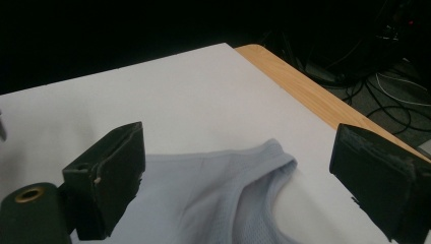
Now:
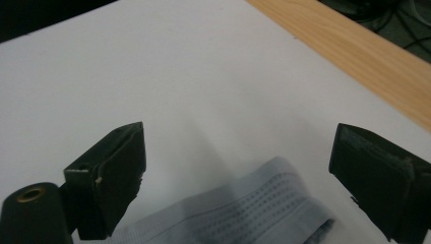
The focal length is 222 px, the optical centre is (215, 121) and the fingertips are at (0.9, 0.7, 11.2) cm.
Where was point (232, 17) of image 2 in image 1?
[242, 72]
